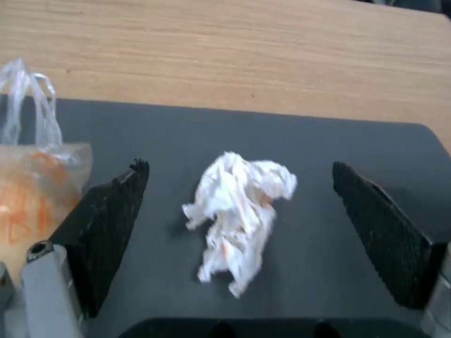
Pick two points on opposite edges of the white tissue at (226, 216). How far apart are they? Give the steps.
True size ~ 5.2 cm
Endpoints: (194, 202), (268, 235)
Apparent size = sqrt((268 - 194)**2 + (235 - 202)**2) = 81 px
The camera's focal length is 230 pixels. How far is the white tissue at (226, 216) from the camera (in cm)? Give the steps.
Distance = focal length * true size / apparent size = 230 * 5.2 / 81 = 14.8 cm
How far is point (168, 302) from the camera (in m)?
0.143
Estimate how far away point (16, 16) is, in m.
0.250
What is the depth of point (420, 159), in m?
0.258
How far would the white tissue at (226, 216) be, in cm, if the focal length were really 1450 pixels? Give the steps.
Distance = focal length * true size / apparent size = 1450 * 5.2 / 81 = 93.1 cm
